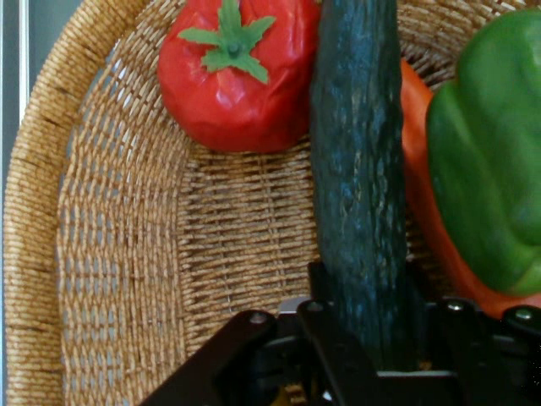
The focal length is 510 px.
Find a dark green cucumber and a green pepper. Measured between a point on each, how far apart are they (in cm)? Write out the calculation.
Dark green cucumber: pixel (360, 169), depth ~ 15.9 cm
Green pepper: pixel (490, 143), depth ~ 15.3 cm
Offset in the image plane ~ 3.8 cm
Depth offset = 15.9 - 15.3 = 0.6 cm
Distance = sqrt(offset in the image plane**2 + depth offset**2) = sqrt(3.8**2 + 0.6**2) = 3.8 cm
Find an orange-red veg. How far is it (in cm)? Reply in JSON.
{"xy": [426, 203], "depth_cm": 19.4}
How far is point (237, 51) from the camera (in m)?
0.20
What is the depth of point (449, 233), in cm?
17.8
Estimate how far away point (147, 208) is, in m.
0.26
